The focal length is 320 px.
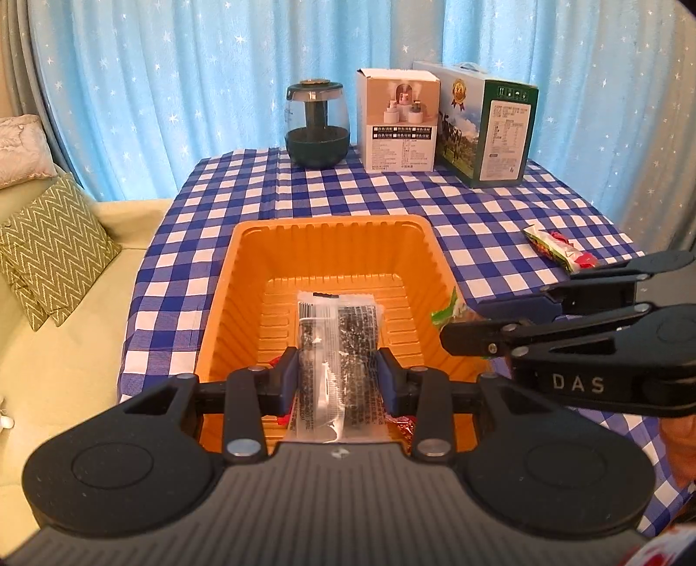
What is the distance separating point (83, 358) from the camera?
2.116ft

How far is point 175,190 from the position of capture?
3.281 ft

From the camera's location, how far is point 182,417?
0.227 ft

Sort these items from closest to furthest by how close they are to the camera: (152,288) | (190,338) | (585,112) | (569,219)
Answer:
1. (190,338)
2. (152,288)
3. (569,219)
4. (585,112)

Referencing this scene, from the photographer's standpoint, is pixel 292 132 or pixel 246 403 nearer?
pixel 246 403

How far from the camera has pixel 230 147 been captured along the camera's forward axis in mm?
898

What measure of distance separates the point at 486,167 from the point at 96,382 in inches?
38.57

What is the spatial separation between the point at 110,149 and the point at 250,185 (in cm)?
80.2

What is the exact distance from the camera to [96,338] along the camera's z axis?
0.694 meters

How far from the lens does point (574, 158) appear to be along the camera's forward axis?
755 mm

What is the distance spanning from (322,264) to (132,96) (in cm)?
96.3

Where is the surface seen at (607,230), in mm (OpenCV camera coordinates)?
(496, -82, 443)

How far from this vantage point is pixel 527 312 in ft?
0.525

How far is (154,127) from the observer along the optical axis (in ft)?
2.779

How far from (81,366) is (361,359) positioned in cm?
86.1

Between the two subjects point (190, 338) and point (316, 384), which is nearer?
point (316, 384)

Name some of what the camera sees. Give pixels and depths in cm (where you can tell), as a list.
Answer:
- white box (400,120): 51.6 cm
- dark glass jar (316,126)
- green box (487,126): 45.5 cm
- orange tray (330,226): 34.5 cm
- green wrapper (447,311): 17.6 cm

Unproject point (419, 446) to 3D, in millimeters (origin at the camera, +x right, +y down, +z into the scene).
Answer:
(17, 36, 60)
